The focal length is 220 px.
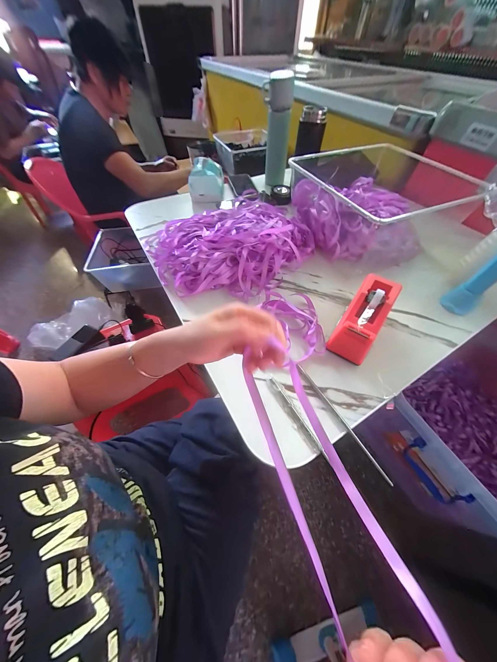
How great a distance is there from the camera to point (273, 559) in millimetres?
708

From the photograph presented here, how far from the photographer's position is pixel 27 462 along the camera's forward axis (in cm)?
17.1

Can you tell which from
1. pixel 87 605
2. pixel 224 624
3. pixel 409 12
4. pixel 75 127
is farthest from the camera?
pixel 409 12

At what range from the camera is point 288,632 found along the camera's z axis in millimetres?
615

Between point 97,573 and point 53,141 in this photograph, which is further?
point 53,141

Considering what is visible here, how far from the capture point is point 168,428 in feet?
1.494

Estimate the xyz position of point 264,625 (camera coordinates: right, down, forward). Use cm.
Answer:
(4.7, 85.9, 62.9)

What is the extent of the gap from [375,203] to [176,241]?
439 mm

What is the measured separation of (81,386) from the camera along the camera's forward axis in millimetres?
268

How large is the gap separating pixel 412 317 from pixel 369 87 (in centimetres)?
151.5

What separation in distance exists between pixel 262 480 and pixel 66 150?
160.6cm

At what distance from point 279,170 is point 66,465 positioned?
947mm

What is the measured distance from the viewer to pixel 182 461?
0.371 metres

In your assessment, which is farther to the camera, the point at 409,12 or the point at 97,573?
the point at 409,12

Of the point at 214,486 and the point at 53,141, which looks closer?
the point at 214,486

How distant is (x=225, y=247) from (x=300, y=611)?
103.5cm

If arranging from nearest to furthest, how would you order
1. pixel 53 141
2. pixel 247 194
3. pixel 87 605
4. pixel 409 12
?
pixel 87 605 → pixel 247 194 → pixel 53 141 → pixel 409 12

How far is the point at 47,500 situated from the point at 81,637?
0.085m

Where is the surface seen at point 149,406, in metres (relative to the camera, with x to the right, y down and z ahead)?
(-0.433, 0.333, 0.945)

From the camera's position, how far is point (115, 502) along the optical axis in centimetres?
19.8

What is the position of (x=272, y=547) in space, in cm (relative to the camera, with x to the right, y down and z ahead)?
(8.1, 72.7, 72.2)

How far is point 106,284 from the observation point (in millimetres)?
905

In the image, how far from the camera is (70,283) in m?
1.430
